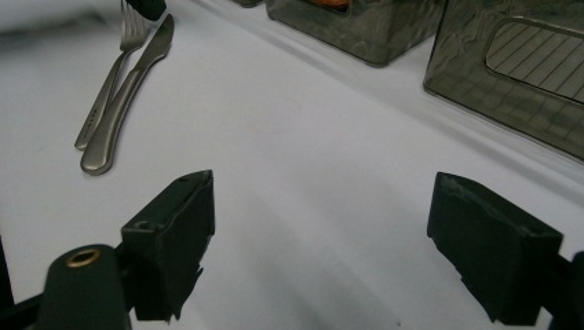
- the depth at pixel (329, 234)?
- 14.5cm.
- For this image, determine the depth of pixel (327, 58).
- 24.8cm.
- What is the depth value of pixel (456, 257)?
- 8.6cm.
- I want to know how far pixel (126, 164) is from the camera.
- 19.0cm.
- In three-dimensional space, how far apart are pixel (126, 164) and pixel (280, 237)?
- 11.5cm.
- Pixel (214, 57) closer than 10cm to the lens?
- No.
